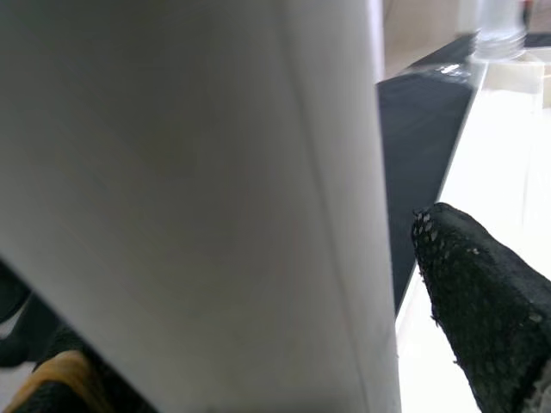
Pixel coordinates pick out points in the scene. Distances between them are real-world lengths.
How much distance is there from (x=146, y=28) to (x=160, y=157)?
0.01 metres

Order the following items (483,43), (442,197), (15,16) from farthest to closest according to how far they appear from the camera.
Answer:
(483,43) > (442,197) > (15,16)

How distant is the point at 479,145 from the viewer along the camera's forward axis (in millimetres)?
367

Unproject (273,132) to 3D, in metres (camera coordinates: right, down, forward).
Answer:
(0.000, -0.009, 0.047)

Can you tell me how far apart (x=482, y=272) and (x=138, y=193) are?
2.49 inches

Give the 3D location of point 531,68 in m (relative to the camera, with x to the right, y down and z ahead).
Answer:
(0.315, -0.164, 0.427)

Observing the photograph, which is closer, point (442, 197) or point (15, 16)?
point (15, 16)

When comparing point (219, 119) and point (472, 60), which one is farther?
point (472, 60)

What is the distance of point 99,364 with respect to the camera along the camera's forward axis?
6.2cm

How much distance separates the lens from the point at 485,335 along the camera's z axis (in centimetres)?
6.4

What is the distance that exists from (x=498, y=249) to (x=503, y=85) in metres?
0.48

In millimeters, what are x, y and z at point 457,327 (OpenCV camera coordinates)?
(38, 26, 72)

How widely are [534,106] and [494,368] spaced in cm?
45.1

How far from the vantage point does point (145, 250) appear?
1.87 inches

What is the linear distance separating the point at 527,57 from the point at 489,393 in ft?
1.65

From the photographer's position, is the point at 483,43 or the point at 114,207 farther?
the point at 483,43

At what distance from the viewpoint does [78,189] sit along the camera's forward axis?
4.2 centimetres

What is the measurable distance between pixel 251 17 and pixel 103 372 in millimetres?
64

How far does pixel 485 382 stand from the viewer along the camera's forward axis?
6.4 centimetres

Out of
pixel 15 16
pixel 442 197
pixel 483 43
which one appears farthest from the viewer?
pixel 483 43

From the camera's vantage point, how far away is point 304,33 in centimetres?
4.6

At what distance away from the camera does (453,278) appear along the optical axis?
7.4cm

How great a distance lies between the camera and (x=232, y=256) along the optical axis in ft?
0.17
